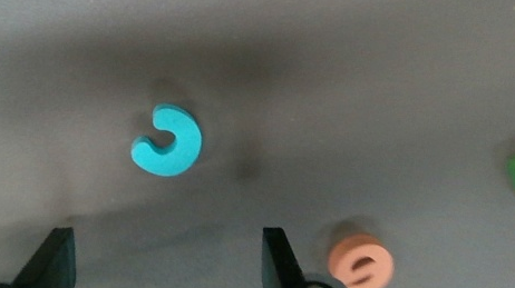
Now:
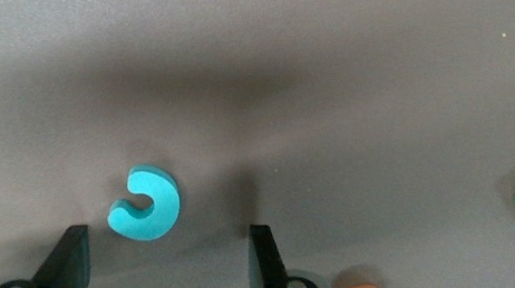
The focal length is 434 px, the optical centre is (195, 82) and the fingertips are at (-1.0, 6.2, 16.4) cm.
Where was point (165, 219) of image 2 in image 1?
[186, 156]
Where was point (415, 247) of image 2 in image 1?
[412, 204]
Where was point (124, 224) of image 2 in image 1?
[146, 159]
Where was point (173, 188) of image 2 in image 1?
[196, 127]
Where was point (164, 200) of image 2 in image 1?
[187, 138]
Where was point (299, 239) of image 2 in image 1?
[306, 188]
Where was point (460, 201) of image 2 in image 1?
[458, 164]
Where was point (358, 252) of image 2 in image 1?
[358, 206]
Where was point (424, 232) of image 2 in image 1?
[421, 191]
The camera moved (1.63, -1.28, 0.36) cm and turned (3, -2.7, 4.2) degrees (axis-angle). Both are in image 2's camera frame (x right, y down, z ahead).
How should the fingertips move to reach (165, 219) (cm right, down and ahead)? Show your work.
Same point in image 1: (186, 156)
Lens distortion: small
Corrected for the turn = (186, 156) rotated by (-3, 2.7, -4.2) degrees = (213, 179)
Shift in x = 213 - 165 = 48 px
Pixels from centre = 213 - 195 = 18 px
Depth = (focal length * move right - pixels from centre * move ahead) / shift = (434 * 1.63 - 18 * 0.36) / 48 = (707.42 - 6.48) / 48 = 700.94 / 48 = 14.6 cm
Right of the camera = (x - centre x) * depth / focal length = (165 - 195) * 14.6 / 434 = -1.0 cm
Down from the camera = (y - centre y) * depth / focal length = (219 - 82) * 14.6 / 434 = 4.6 cm
From the fingertips = (right, down, depth) - fingertips = (-1.0, 4.6, 14.6) - (-1.0, 6.2, 16.4) = (0.0, -1.6, -1.8) cm
Would closing now pinch that exact spot? maybe
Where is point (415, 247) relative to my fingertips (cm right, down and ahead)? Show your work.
Same point in image 1: (412, 204)
Lens distortion: small
Corrected for the turn = (412, 204) rotated by (-3, 2.7, -4.2) degrees = (452, 215)
Shift in x = 452 - 415 = 37 px
Pixels from centre = 452 - 195 = 257 px
Depth = (focal length * move right - pixels from centre * move ahead) / shift = (434 * 1.63 - 257 * 0.36) / 37 = (707.42 - 92.52) / 37 = 614.9 / 37 = 16.6 cm
Right of the camera = (x - centre x) * depth / focal length = (415 - 195) * 16.6 / 434 = 8.4 cm
Down from the camera = (y - centre y) * depth / focal length = (247 - 82) * 16.6 / 434 = 6.3 cm
From the fingertips = (right, down, depth) - fingertips = (8.4, 6.3, 16.6) - (-1.0, 6.2, 16.4) = (9.4, 0.1, 0.2) cm
Would closing now pinch that exact spot? no
